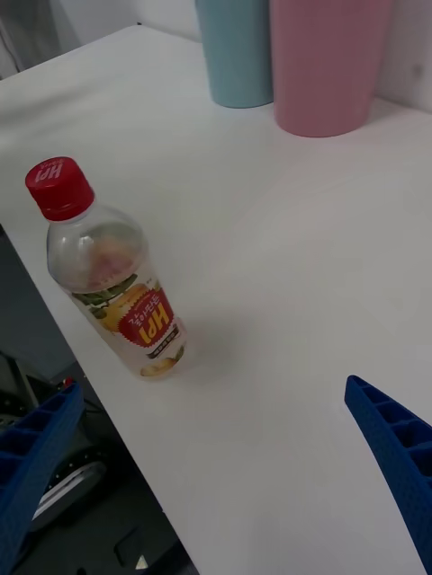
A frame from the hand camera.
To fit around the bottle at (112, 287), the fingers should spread 63 millimeters.
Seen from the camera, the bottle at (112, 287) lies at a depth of 228 millimeters.
